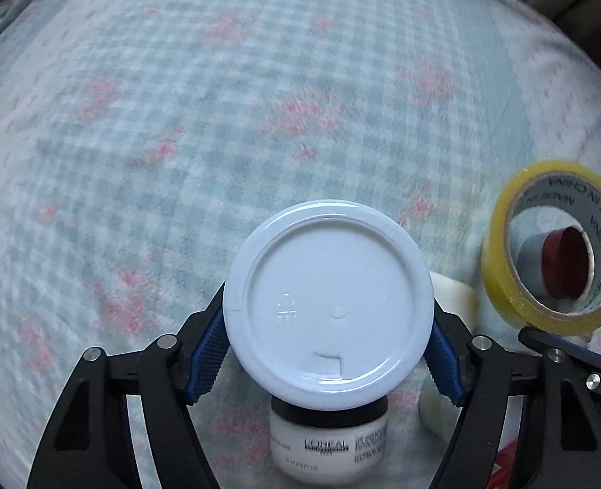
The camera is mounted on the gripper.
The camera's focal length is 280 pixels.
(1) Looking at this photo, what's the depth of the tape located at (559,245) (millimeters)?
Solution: 125mm.
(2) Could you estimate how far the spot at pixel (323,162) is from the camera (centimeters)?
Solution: 15.8cm.
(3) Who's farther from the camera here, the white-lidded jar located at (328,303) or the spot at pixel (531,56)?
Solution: The spot at pixel (531,56).
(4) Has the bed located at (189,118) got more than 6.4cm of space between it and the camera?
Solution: Yes.
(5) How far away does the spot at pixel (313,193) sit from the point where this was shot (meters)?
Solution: 0.155m.
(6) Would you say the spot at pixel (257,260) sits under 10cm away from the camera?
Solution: Yes.
